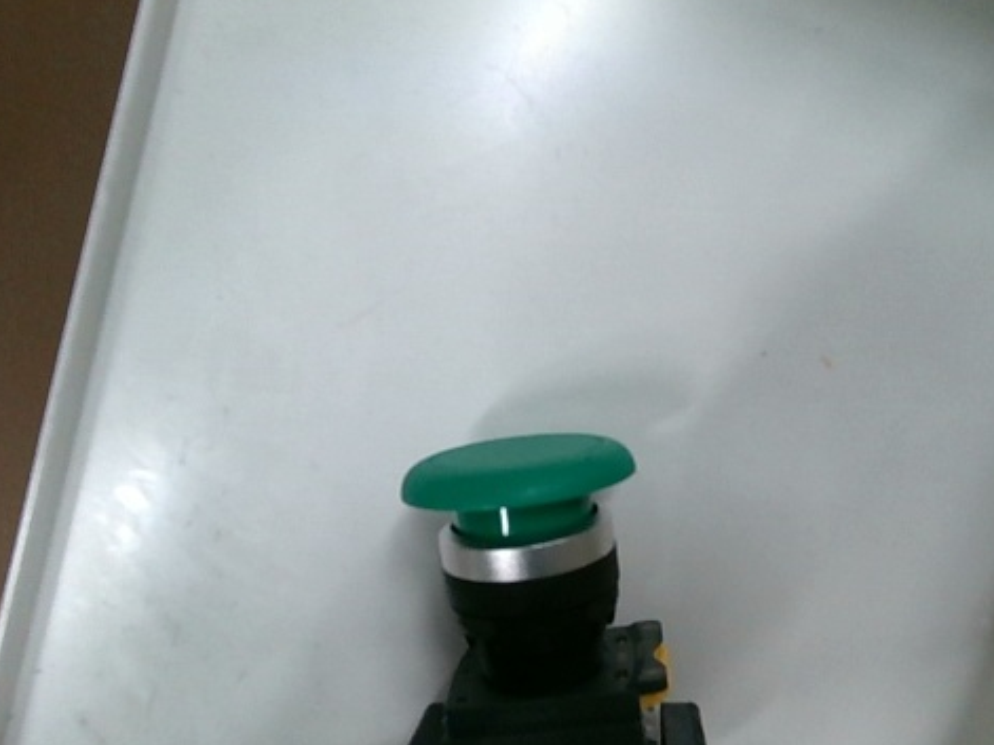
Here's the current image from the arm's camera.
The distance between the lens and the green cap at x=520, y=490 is 12.7 centimetres.
